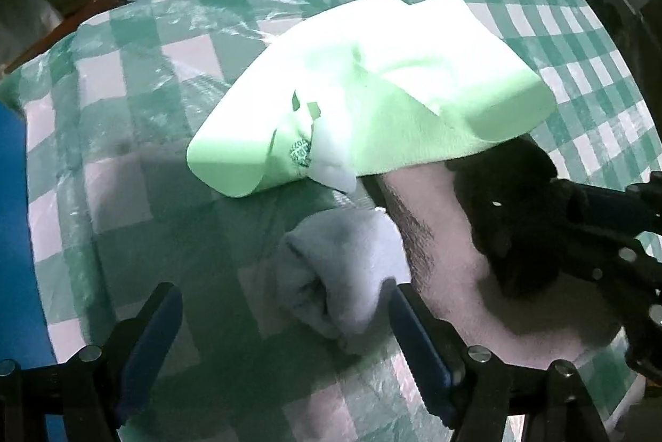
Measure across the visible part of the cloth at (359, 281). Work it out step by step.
Actual span ≈ 5.5 cm
Edges: (275, 281), (409, 281)
Span in pixels = 409 − 275 = 134 px
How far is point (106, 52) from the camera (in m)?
0.158
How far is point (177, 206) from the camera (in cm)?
14.8
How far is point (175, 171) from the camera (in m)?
0.153
